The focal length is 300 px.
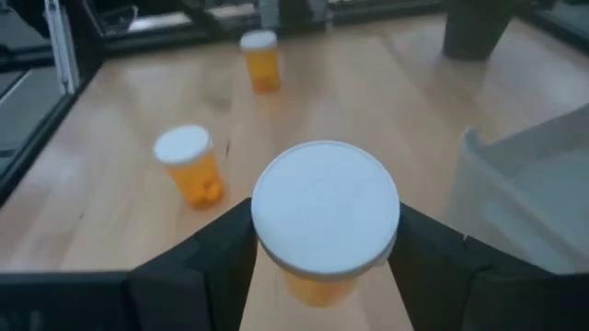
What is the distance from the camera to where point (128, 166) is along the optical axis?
32.2 centimetres

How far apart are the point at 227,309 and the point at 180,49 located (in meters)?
0.545

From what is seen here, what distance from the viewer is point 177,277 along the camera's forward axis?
0.053 m

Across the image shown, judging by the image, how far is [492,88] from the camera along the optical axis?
36.2cm

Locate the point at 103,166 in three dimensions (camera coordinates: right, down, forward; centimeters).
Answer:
(-20.8, 0.1, 32.5)

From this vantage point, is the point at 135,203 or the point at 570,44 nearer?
the point at 135,203

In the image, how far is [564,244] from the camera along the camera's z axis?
0.472ft

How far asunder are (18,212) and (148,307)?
356 mm

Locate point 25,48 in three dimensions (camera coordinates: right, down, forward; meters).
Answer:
(-0.482, -0.213, 0.532)

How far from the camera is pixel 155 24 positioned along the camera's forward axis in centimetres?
55.6

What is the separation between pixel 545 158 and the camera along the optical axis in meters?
0.268

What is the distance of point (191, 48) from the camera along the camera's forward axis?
1.714 feet

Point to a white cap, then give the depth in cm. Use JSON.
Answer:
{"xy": [324, 207], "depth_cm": 9.3}

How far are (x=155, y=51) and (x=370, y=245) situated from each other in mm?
563

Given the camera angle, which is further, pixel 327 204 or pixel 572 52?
pixel 572 52

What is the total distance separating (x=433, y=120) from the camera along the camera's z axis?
33.0 cm

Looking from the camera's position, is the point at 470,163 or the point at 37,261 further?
the point at 37,261

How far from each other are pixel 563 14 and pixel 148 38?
688 mm
